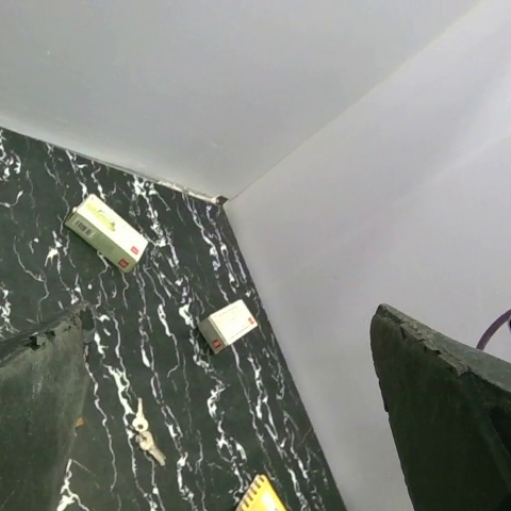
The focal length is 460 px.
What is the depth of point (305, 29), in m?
0.737
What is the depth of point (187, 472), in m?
0.571
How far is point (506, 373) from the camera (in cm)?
9.1
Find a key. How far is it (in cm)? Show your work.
Position in the image: (146, 439)
Endpoints: (140, 432), (160, 466)
Size in pixels = sqrt((160 - 140)^2 + (466 - 432)^2) = 39 px
Actual size: about 4.7 cm
Depth = focal length * actual size / size in pixels = 460 * 4.7 / 39 = 55.4 cm
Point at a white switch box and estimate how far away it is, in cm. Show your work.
Position in the image: (96, 223)
Endpoints: (78, 208), (139, 259)
Size in pixels = sqrt((139 - 78)^2 + (259 - 208)^2) = 80 px
Actual size: about 11.1 cm
Depth = focal length * actual size / size in pixels = 460 * 11.1 / 80 = 63.8 cm
